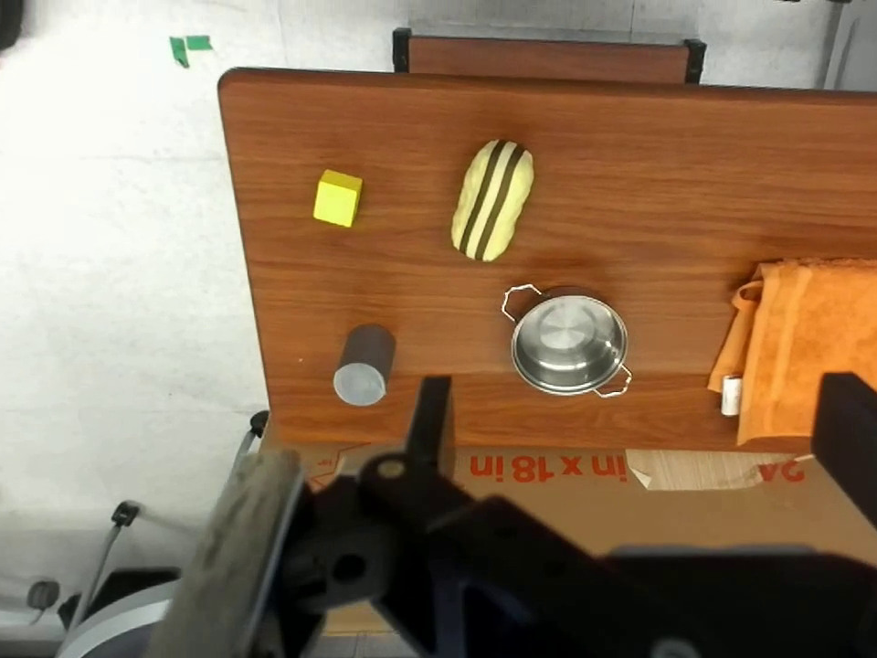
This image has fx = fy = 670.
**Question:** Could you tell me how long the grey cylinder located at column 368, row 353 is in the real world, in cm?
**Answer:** It's 7.3 centimeters long.

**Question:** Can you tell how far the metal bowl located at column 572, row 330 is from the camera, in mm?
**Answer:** I'd estimate 594 millimeters.

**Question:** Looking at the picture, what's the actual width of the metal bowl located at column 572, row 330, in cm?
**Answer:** Something like 10.0 centimeters.

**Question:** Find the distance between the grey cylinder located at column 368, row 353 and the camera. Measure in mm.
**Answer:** Approximately 574 millimeters.

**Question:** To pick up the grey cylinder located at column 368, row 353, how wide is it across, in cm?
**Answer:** roughly 4.3 centimeters

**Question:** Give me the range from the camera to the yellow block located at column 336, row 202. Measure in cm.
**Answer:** 50.9 centimeters.

